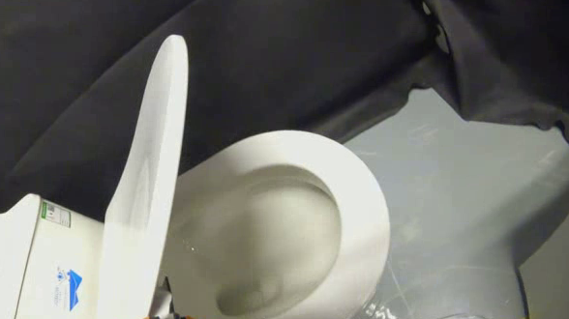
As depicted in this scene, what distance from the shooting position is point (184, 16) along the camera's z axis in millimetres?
553

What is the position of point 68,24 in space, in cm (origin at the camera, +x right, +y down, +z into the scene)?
(-37.1, -31.7, 45.1)

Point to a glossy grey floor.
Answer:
(460,174)

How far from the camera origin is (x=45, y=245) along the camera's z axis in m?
0.379

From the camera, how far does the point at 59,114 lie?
1.821 feet

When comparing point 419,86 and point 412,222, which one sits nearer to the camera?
point 412,222

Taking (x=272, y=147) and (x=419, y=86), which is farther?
(x=419, y=86)

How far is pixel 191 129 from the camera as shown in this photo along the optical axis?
0.731 meters

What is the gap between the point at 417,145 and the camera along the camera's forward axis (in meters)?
0.845

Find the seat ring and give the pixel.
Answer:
[358, 222]

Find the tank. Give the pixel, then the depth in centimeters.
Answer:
[34,290], 30.9 centimeters

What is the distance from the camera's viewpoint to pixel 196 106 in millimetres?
699

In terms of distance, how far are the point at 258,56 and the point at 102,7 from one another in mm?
350

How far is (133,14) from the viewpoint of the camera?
504mm

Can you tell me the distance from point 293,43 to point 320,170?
0.418 metres

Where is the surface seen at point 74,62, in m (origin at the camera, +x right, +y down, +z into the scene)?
(-0.389, -0.241, 0.505)

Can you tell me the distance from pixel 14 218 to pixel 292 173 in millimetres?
510

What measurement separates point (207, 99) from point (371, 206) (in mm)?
485

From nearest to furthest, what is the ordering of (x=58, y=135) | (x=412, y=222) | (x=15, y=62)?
1. (x=15, y=62)
2. (x=58, y=135)
3. (x=412, y=222)

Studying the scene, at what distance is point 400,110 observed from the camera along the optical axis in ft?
3.102

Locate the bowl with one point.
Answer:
[266,242]
